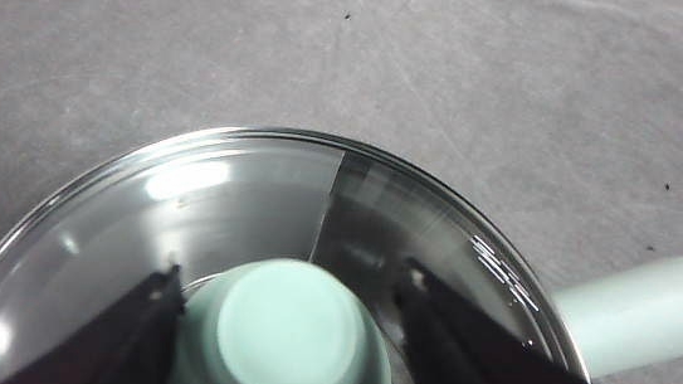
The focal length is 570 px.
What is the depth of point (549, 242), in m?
0.335
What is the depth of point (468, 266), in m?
0.167
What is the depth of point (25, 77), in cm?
37.2
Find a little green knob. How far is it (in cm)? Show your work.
Location: (287, 344)
Opposite edges: (175, 351), (388, 351)
Size in pixels = 388 − 175 = 213 px
True size ≈ 4.2 cm
Distance = focal length × true size ÷ size in pixels = 570 × 4.2 ÷ 213 = 11.2 cm
